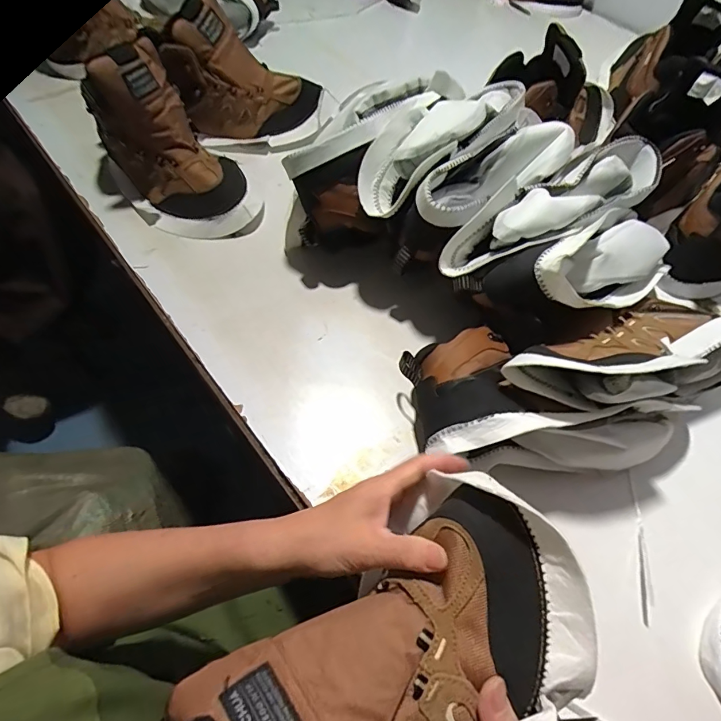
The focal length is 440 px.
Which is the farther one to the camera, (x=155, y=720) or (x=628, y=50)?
(x=628, y=50)

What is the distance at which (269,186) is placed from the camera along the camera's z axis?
664 mm

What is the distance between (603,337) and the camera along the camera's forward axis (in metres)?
0.427

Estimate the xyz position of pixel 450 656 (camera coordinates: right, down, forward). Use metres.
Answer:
(0.052, 0.172, 0.256)

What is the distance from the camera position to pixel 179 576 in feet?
1.036

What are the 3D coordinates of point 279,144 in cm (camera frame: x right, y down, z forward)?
(-13.5, -36.1, 73.9)

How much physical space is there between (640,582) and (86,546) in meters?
0.472

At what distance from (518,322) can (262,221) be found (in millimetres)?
375

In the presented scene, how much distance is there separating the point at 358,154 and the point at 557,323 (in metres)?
0.307

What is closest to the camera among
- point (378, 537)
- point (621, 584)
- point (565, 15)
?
point (378, 537)

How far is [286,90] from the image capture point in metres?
0.727

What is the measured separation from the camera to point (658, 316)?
45.7cm

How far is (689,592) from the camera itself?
39.7cm

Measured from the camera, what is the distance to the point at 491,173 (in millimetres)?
517

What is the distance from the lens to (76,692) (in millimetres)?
244

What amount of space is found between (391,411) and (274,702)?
0.292m

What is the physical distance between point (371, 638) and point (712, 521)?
0.377 meters

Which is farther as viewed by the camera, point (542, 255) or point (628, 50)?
point (628, 50)

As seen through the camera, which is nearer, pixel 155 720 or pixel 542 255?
pixel 155 720

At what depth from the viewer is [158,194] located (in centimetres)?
63.6

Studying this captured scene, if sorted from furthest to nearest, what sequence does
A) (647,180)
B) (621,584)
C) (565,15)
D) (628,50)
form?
1. (565,15)
2. (628,50)
3. (647,180)
4. (621,584)

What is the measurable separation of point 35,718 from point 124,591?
9.9cm

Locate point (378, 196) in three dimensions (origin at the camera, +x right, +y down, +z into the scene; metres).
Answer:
(0.021, -0.188, 0.508)
